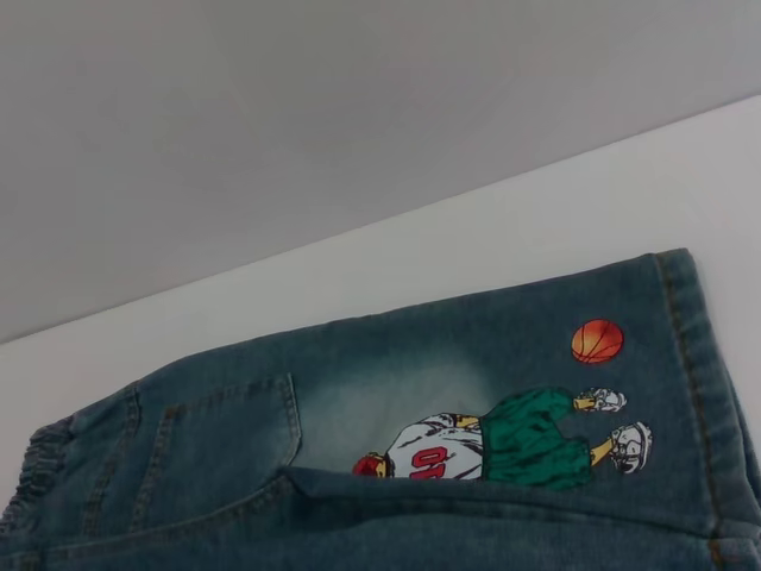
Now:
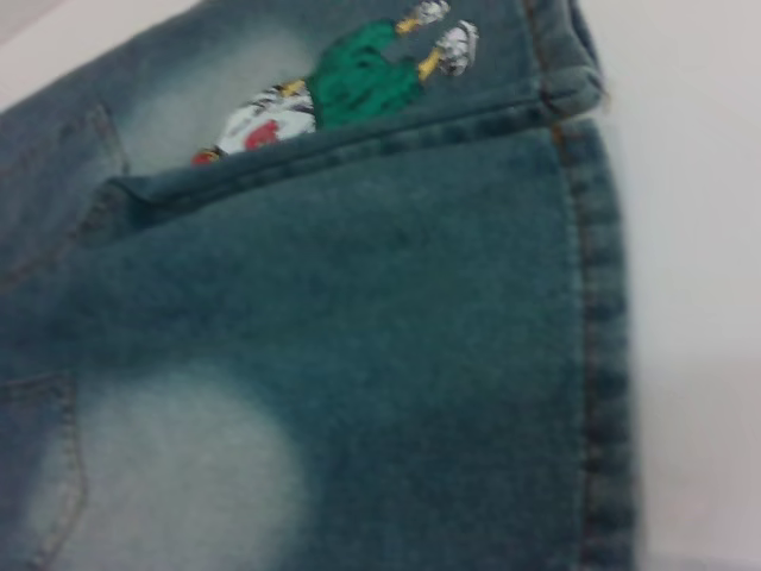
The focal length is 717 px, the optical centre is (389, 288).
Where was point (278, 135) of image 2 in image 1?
[446, 464]
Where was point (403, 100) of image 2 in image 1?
[573, 478]
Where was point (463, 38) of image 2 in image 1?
[637, 439]
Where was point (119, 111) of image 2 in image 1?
[305, 385]
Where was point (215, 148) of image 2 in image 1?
[385, 455]
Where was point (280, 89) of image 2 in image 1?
[454, 419]
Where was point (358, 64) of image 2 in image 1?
[532, 426]
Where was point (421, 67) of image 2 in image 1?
[593, 451]
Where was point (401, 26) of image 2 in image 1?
[578, 403]
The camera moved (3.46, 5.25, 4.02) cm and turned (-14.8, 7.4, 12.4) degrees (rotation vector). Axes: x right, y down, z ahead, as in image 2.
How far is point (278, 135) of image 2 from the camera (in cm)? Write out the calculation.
Match in image 1: (446, 464)
Lens distortion: small
With the camera's turn undone = (446, 464) rotated by (14.8, -7.4, -12.4) degrees = (369, 270)
Parallax in y = 270 - 135 = 135 px
Pixels from centre = 270 - 288 = -18 px
Depth = (focal length × move down - pixels from centre × move ahead) / parallax = (717 × 5.25 - (-18) × 4.02) / 135 = (3764.25 - (-72.36)) / 135 = 3836.61 / 135 = 28.4 cm
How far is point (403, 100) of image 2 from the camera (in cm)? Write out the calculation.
Match in image 1: (573, 478)
Lens distortion: small
With the camera's turn undone = (573, 478) rotated by (14.8, -7.4, -12.4) degrees = (488, 256)
Parallax in y = 256 - 100 = 156 px
Pixels from centre = 256 - 288 = -32 px
Depth = (focal length × move down - pixels from centre × move ahead) / parallax = (717 × 5.25 - (-32) × 4.02) / 156 = (3764.25 - (-128.64)) / 156 = 3892.89 / 156 = 25.0 cm
